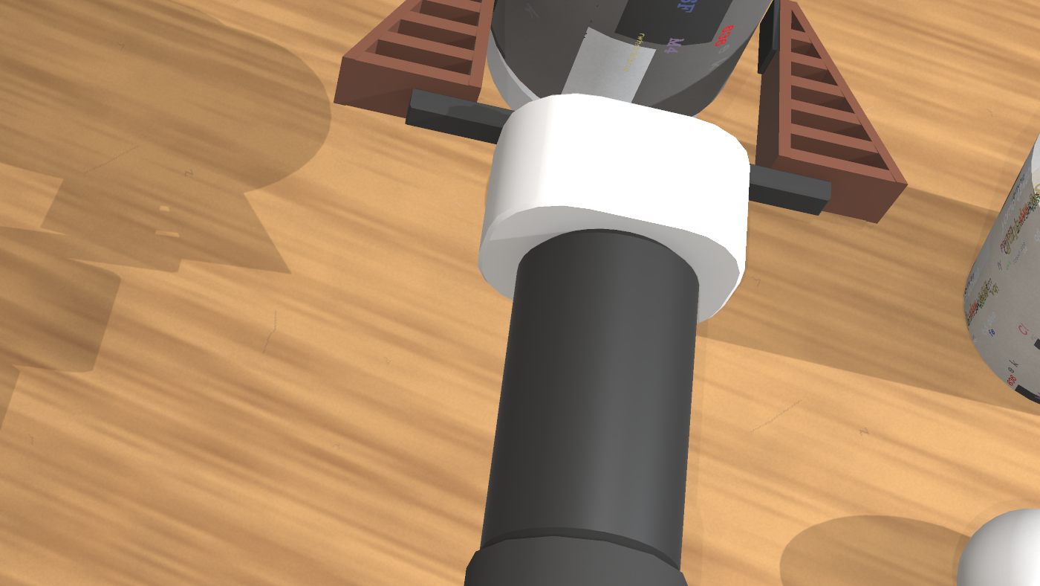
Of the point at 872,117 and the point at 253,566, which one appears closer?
the point at 253,566

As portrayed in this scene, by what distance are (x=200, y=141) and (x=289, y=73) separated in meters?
0.042

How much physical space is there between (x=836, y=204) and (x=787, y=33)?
0.159 feet

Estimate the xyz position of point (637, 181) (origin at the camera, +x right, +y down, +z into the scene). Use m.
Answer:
(0.027, -0.026, 0.371)

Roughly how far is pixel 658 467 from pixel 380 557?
167 mm

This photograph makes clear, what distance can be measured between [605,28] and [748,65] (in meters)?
0.181

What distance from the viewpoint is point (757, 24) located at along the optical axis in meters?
0.432

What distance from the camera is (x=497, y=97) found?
0.573 m

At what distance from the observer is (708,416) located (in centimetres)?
51.3

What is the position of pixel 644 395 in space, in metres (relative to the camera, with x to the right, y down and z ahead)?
(0.027, 0.022, 0.350)

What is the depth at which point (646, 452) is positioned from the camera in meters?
0.344

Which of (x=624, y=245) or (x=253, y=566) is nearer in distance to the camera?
(x=624, y=245)

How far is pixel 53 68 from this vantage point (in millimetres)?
579

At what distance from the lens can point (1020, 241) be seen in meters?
0.469

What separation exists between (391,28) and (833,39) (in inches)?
9.43

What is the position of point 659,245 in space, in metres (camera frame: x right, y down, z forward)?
(0.032, -0.011, 0.370)

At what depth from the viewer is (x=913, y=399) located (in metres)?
0.516

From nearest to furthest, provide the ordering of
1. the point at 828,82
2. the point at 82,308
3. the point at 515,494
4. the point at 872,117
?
the point at 515,494 < the point at 828,82 < the point at 82,308 < the point at 872,117

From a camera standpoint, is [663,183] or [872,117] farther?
[872,117]

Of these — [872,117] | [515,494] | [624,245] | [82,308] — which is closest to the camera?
[515,494]

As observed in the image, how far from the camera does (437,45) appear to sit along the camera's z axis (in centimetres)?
39.9

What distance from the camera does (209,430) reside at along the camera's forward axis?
51.0cm

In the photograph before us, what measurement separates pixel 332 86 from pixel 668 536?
11.16 inches
